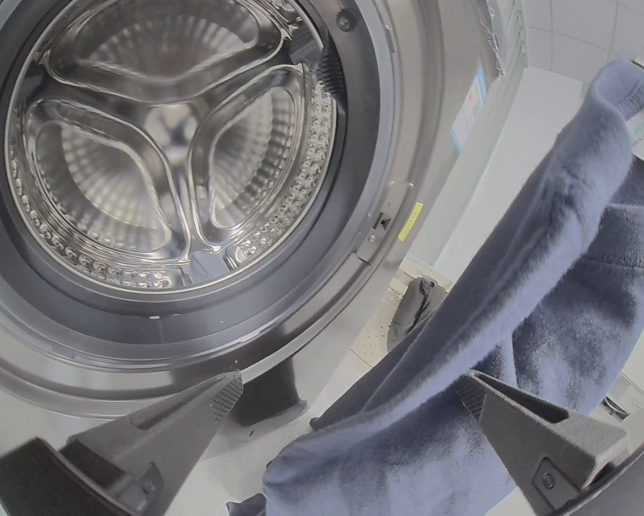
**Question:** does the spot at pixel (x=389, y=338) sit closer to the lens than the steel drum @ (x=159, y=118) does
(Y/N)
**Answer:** N

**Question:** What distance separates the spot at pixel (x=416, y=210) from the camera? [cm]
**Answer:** 27.0 cm or so.

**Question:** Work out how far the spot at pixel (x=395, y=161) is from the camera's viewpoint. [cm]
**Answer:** Around 21.2 cm.

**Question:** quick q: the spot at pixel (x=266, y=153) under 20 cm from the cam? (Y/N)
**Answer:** N

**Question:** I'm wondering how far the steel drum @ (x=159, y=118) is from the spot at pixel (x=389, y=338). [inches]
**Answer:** Looks like 28.8 in.

